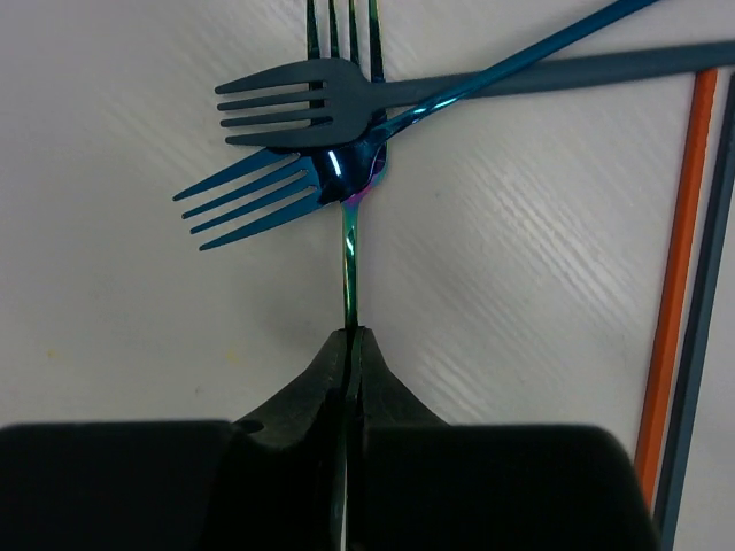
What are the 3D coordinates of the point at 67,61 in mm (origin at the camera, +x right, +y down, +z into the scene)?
(-93, -67, 138)

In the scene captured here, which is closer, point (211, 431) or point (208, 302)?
point (211, 431)

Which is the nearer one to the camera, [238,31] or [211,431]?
[211,431]

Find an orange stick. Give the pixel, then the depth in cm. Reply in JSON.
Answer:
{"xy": [679, 264], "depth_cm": 15.6}

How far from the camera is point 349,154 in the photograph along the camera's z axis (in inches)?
5.42

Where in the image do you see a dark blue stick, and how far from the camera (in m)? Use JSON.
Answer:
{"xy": [695, 333], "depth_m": 0.166}

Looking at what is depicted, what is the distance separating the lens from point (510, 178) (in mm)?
150

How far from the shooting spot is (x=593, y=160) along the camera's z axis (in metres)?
0.15

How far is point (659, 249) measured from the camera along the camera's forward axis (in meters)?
0.16

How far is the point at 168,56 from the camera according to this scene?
0.14m

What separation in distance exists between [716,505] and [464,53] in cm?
22.0

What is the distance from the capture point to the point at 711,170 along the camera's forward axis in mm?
149

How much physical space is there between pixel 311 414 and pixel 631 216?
133mm

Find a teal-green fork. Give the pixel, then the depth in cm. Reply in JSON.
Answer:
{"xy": [348, 271], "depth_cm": 15.6}

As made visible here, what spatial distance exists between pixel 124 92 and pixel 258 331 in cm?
9.1

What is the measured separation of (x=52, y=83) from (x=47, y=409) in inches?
4.98

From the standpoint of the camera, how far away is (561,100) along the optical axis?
5.57 inches

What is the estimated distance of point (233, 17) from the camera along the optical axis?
133 mm

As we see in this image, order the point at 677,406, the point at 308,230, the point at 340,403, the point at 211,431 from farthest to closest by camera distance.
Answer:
1. the point at 677,406
2. the point at 308,230
3. the point at 340,403
4. the point at 211,431

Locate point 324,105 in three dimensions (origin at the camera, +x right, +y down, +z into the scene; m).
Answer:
(-0.014, -0.052, 0.136)
